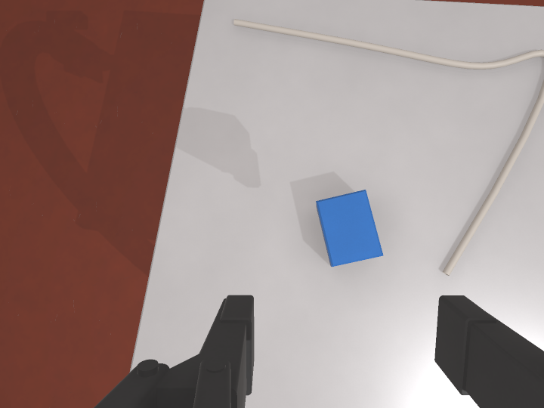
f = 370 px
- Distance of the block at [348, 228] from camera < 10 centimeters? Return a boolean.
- false
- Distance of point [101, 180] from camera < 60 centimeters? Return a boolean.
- false
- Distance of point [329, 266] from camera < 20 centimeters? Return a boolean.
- false
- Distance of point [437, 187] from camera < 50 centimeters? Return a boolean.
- true
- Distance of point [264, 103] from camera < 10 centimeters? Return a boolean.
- false
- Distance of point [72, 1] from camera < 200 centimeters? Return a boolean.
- true
